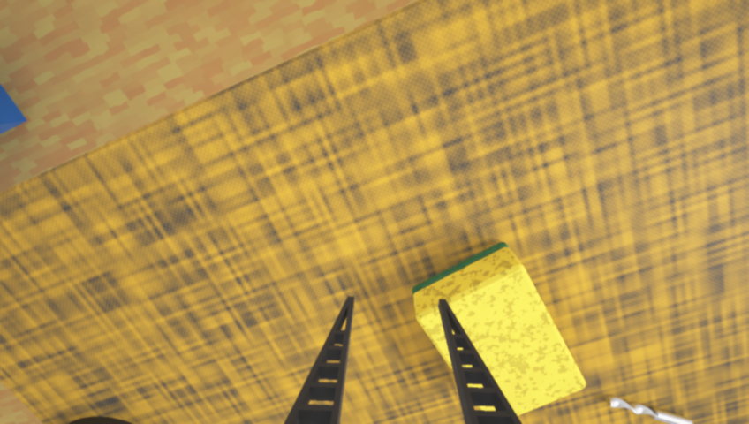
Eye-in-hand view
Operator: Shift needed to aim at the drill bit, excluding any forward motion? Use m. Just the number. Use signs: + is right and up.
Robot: [0.180, -0.110]
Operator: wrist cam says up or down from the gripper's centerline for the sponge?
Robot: down
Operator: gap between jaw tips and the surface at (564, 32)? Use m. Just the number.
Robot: 0.155
